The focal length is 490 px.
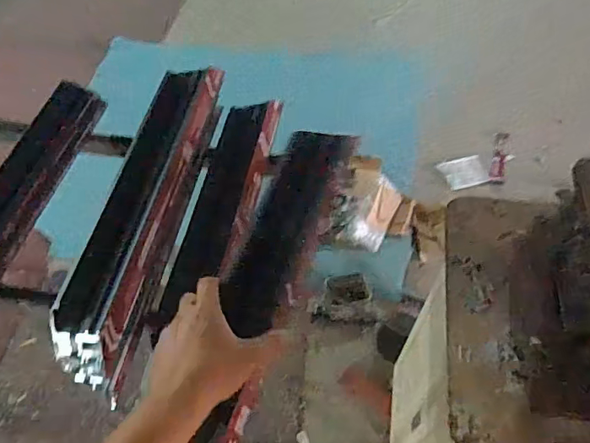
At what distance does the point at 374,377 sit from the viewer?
5.012ft

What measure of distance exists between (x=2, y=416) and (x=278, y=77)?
216.3 cm

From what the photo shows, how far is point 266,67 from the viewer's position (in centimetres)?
256.0

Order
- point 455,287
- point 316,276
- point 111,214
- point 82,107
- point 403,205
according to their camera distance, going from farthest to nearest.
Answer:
1. point 403,205
2. point 316,276
3. point 82,107
4. point 455,287
5. point 111,214

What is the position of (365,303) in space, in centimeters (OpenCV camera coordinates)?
(23.4, 27.0, 163.8)

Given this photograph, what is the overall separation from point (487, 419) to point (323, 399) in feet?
2.891

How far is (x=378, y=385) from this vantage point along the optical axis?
4.985 ft

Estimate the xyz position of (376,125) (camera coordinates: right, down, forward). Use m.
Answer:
(0.413, -0.485, 2.507)

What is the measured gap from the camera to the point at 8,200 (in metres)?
0.748

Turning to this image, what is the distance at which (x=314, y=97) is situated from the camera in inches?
103.44

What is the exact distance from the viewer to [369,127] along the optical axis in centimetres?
253.4

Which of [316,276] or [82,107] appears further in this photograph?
[316,276]

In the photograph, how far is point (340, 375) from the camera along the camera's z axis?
5.063 feet

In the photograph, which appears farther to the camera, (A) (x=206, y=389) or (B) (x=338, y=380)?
(B) (x=338, y=380)

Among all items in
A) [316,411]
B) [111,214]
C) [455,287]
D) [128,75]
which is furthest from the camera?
[128,75]

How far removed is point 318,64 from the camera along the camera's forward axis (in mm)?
2555

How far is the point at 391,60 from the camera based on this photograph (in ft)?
8.342

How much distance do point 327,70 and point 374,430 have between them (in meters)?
1.811

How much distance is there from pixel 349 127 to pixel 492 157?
79.4cm

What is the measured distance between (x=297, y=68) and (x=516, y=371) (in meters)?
2.124

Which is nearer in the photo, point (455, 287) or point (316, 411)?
point (455, 287)

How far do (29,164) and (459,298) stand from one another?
0.711 metres

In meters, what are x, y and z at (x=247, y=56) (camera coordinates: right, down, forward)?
(-0.245, -0.855, 2.536)
